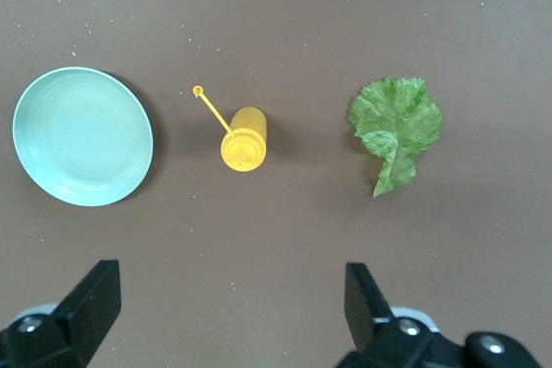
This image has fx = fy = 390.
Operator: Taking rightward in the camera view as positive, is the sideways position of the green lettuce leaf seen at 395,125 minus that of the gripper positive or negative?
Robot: positive
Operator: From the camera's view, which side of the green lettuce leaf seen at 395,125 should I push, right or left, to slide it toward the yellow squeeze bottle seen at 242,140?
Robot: right
